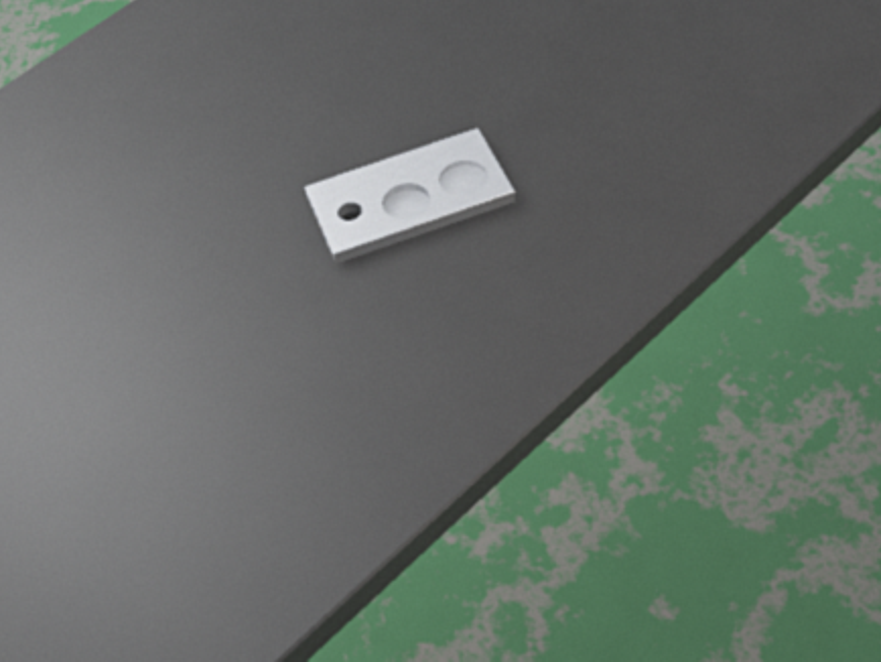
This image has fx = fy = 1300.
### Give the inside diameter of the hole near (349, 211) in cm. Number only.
2.0

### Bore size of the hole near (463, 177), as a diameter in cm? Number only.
3.8

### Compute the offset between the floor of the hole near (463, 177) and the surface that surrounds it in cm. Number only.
0.5

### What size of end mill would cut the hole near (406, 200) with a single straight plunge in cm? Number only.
3.7

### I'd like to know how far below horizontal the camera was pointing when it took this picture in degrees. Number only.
53

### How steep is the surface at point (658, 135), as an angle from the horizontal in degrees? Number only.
0

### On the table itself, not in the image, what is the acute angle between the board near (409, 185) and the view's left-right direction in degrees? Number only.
20

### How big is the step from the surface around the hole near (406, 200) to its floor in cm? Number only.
0.8

